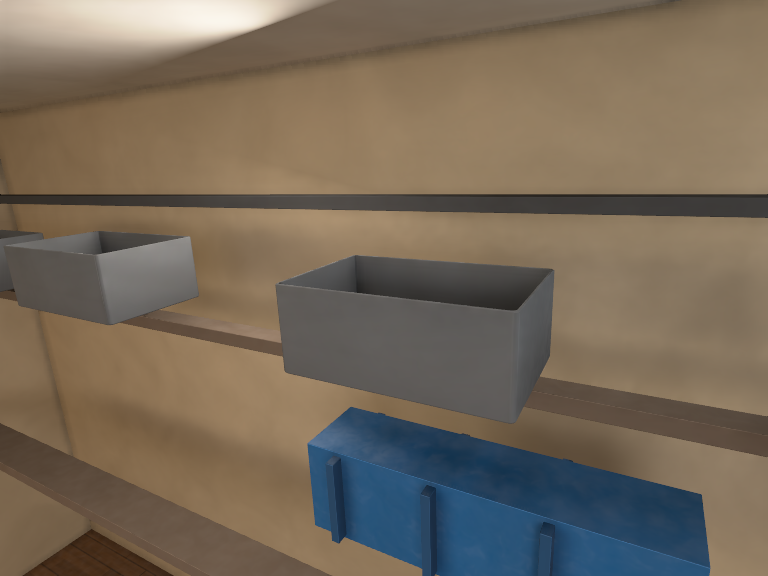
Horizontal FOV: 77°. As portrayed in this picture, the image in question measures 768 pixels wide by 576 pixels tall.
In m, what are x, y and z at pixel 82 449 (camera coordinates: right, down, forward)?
(-1.894, 1.014, 3.011)

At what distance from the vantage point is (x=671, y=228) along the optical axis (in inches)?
46.00

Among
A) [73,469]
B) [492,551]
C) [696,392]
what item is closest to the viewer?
[492,551]

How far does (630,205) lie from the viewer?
1048 mm

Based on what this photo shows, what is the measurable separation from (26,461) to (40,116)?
1.618m

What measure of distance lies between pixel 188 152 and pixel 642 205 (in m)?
1.629

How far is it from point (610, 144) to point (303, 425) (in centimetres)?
150.7

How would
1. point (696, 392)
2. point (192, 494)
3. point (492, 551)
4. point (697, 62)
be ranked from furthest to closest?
point (192, 494) > point (696, 392) > point (697, 62) > point (492, 551)

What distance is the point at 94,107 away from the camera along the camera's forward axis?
6.925 feet

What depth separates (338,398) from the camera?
6.050 feet

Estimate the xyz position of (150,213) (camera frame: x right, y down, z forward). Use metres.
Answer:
(-1.027, -0.328, 2.109)

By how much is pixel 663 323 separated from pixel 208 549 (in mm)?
1346

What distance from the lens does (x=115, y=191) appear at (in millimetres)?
2189

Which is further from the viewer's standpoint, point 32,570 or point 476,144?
point 32,570

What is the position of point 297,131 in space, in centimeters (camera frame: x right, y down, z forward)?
(-29.3, -53.0, 162.5)

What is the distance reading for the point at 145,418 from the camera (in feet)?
8.392

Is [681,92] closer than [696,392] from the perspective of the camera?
Yes

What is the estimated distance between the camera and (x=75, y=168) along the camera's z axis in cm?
229.4

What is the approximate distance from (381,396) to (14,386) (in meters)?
2.362

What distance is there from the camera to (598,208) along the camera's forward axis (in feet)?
3.545

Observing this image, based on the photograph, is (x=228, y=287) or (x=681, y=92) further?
(x=228, y=287)

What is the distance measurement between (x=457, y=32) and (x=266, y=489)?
1.997 m

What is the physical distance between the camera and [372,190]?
154.3 cm
